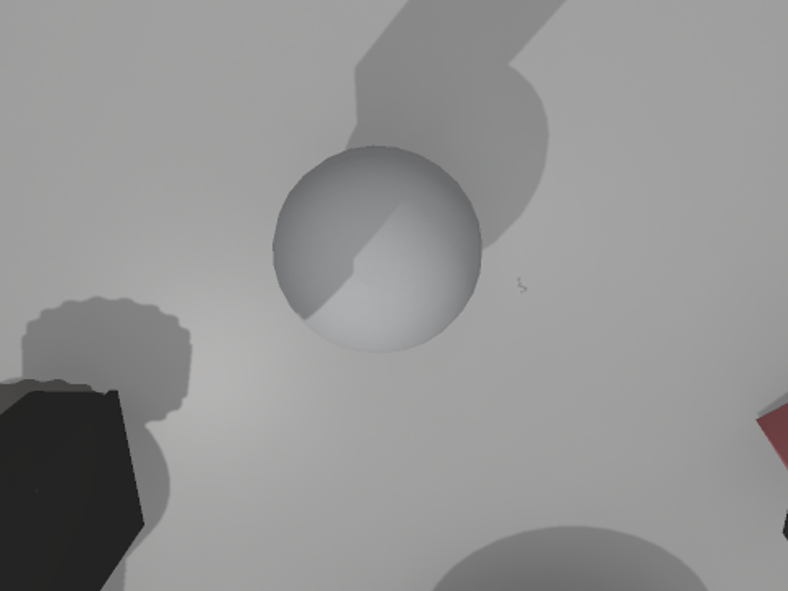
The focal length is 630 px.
The gap between the jaw tips and the ball seen at [378, 250] is about 1.4 in.
In the end effector's own frame, reaching the spot at pixel [334, 251] takes a move of 0.9 in to the left, 0.9 in up and 1.0 in forward.
The spot at pixel [173, 36] is located 4.1 in from the end effector's fingertips.
